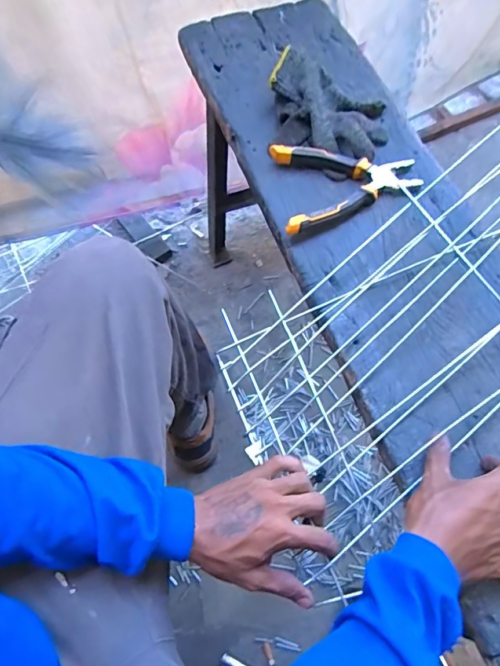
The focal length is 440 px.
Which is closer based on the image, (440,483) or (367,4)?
(440,483)

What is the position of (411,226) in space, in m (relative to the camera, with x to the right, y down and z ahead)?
(0.206, -0.134, 0.561)

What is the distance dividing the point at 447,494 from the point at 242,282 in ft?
2.405

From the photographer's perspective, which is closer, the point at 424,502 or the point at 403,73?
the point at 424,502

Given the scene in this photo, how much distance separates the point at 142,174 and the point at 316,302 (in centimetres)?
66.1

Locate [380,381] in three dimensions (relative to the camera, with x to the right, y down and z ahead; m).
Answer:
(0.144, 0.054, 0.471)

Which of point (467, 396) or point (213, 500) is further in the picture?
point (467, 396)

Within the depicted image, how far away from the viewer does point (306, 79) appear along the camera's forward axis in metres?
0.605

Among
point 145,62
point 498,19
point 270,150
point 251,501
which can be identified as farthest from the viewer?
point 498,19

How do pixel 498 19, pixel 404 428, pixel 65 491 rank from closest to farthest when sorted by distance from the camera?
1. pixel 65 491
2. pixel 404 428
3. pixel 498 19

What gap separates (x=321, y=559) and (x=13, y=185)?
924 mm

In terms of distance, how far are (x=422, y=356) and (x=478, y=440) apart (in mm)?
107

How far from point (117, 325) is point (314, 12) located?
0.644 m

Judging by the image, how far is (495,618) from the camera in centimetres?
36.9

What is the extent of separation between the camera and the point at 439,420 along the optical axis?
45.1 cm

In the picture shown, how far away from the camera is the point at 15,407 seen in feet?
1.288

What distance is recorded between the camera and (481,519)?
1.097ft

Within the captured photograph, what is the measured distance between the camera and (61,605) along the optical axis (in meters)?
0.355

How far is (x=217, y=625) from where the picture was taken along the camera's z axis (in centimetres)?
72.0

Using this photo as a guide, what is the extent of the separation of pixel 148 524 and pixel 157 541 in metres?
0.015

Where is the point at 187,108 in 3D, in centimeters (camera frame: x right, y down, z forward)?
(-12.7, -47.1, 99.0)

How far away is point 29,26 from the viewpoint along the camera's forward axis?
757 mm

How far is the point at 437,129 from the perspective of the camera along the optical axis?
1.158 meters
